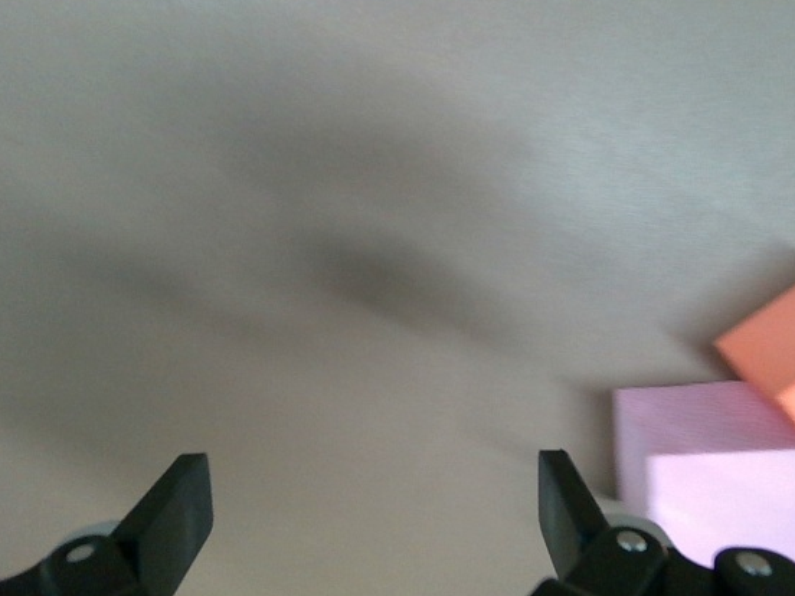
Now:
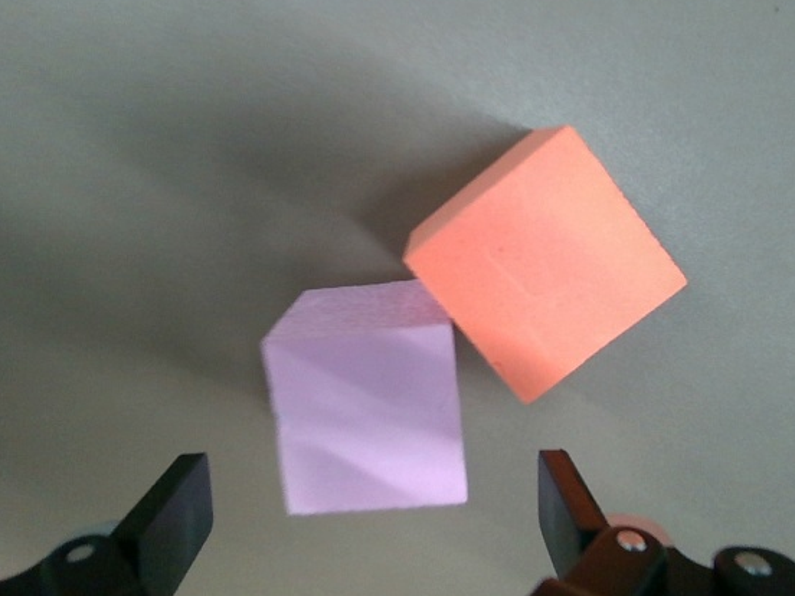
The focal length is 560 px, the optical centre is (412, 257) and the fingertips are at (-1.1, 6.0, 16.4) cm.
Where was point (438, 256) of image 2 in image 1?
out of view
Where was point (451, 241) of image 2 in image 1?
out of view
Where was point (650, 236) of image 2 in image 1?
out of view
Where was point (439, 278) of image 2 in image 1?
out of view
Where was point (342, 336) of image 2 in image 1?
[720, 455]
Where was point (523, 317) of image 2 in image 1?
out of view
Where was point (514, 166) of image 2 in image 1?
out of view
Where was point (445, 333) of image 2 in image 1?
out of view
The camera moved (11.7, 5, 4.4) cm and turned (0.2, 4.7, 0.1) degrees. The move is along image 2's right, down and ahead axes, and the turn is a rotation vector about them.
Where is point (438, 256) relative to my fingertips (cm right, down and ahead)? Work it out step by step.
Match in image 1: out of view, so can't triangulate
Depth ≈ 15.9 cm
Right of the camera = (x − centre x) × depth ÷ focal length = (438 − 412) × 15.9 ÷ 560 = 0.7 cm
Down from the camera = (y − centre y) × depth ÷ focal length = (256 − 257) × 15.9 ÷ 560 = 0.0 cm
From the fingertips = (right, down, depth) − fingertips = (0.7, 0.0, 15.9) − (-1.1, 6.0, 16.4) = (1.8, -6.0, -0.5) cm
Between the fingers? no
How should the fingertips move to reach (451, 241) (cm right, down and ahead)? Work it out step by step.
Match in image 1: out of view, so can't triangulate
Depth ≈ 15.9 cm
Right of the camera = (x − centre x) × depth ÷ focal length = (451 − 412) × 15.9 ÷ 560 = 1.1 cm
Down from the camera = (y − centre y) × depth ÷ focal length = (241 − 257) × 15.9 ÷ 560 = -0.5 cm
From the fingertips = (right, down, depth) − fingertips = (1.1, -0.5, 15.9) − (-1.1, 6.0, 16.4) = (2.2, -6.5, -0.5) cm
Between the fingers? no
